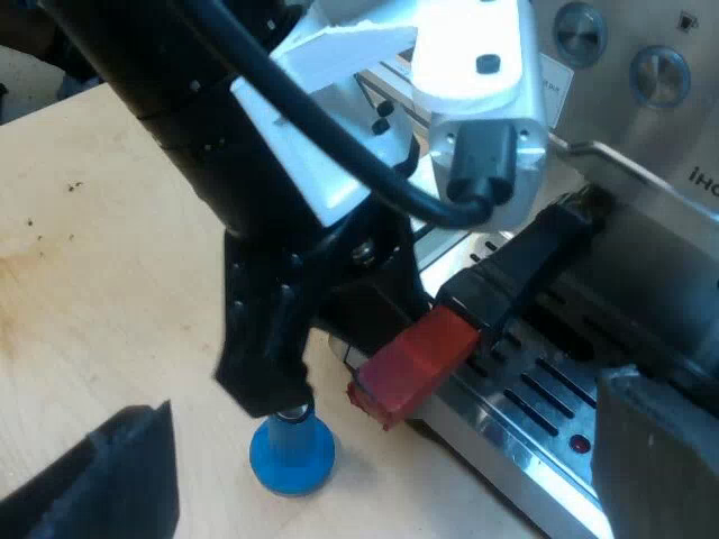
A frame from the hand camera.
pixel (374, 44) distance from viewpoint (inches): 7
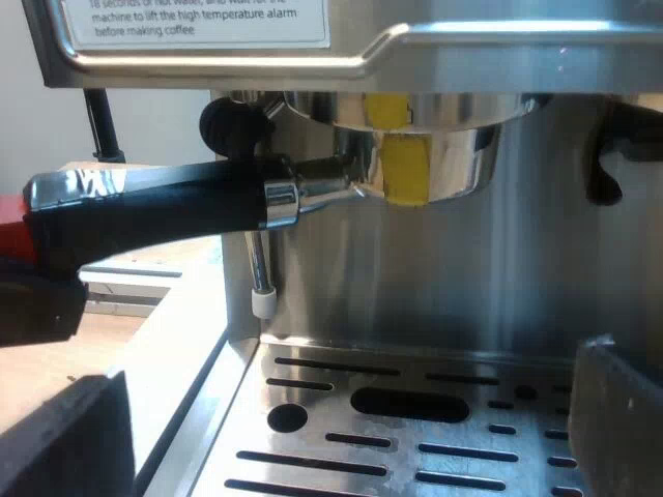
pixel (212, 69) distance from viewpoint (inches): 7
